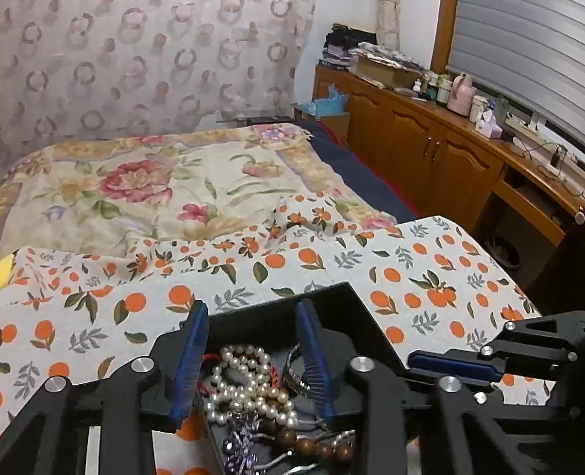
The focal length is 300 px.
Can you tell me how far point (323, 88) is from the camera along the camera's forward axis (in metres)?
1.999

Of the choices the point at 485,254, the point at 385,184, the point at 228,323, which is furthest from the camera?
the point at 385,184

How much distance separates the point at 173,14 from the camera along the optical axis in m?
1.314

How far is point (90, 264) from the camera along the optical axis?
1.590ft

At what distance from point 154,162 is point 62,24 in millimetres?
1226

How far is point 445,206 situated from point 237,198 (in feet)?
3.529

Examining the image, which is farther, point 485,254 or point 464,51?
point 464,51

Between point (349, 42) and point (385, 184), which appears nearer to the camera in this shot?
point (385, 184)

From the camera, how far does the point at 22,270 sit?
0.344 m

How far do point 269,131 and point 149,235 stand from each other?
0.844 metres

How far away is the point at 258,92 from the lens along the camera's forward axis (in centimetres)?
190.0

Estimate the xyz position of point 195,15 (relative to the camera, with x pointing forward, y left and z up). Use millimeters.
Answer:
(1387, 542, 1364)

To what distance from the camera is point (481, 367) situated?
0.130 m

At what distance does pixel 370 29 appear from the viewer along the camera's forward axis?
1802 mm

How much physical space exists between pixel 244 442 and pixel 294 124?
1443 mm

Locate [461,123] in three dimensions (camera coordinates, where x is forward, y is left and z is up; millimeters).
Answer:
(1251, -869, 556)

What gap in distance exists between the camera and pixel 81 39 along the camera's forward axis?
1.116m

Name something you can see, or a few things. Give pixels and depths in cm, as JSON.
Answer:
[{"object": "floral bedspread", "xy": [157, 190], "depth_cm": 86.0}]
